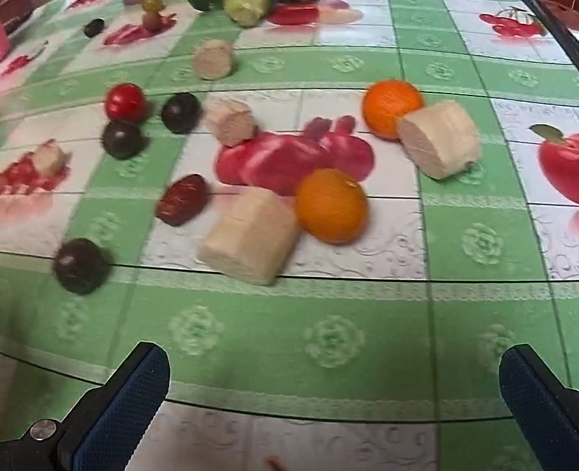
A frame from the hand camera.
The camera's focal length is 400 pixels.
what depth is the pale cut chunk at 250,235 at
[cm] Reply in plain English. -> The distance between the lens and the pale cut chunk at 250,235 is 15.2 centimetres.
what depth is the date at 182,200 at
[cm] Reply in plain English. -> The distance between the lens and the date at 182,200 is 18.7 centimetres.
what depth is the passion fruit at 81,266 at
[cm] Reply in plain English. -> The distance between the lens and the passion fruit at 81,266 is 16.5 centimetres.
